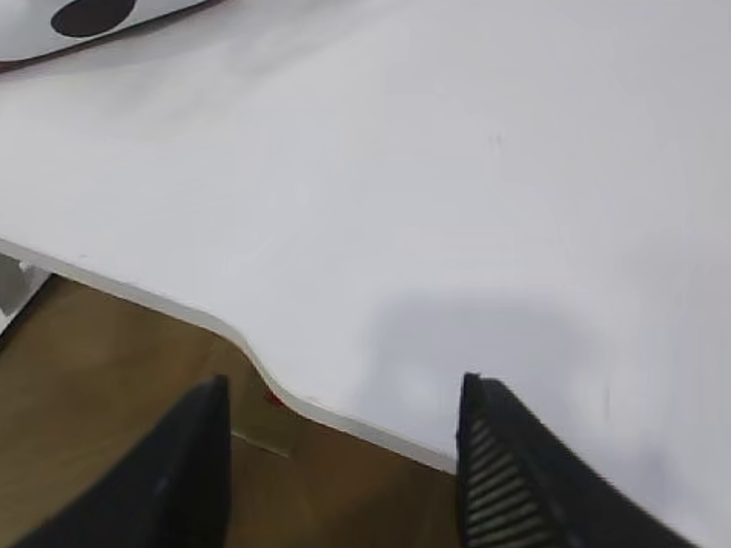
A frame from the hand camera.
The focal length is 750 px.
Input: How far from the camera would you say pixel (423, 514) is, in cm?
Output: approx. 117.2 centimetres
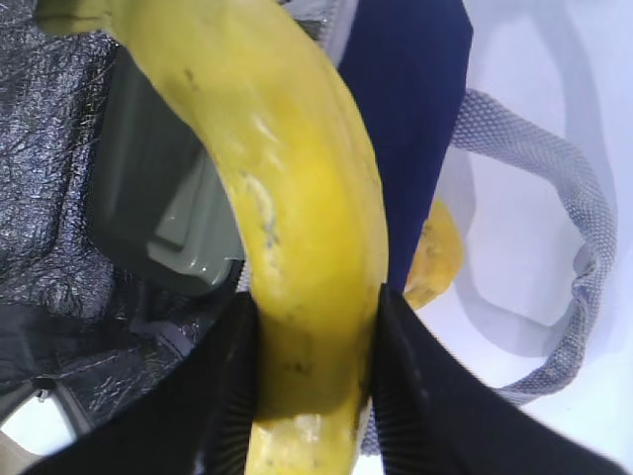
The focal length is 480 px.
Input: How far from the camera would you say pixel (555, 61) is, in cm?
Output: approx. 23.3 centimetres
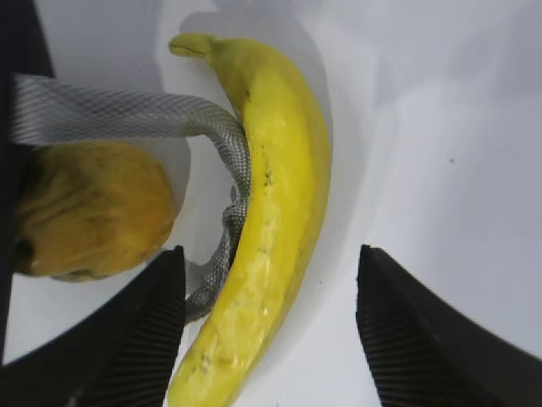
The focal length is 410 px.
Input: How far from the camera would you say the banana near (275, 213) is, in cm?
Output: approx. 19.8 centimetres
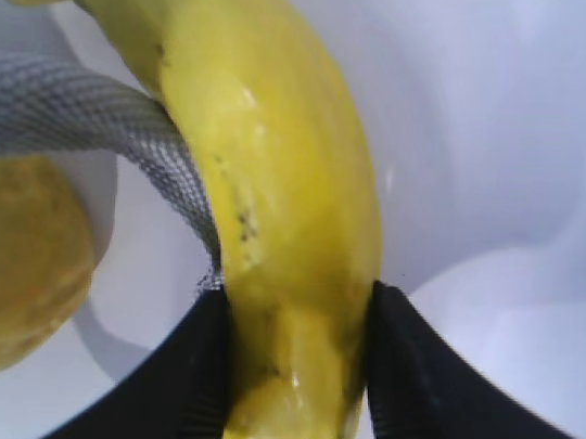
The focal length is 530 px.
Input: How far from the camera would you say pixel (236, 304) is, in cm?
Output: approx. 10.4 centimetres
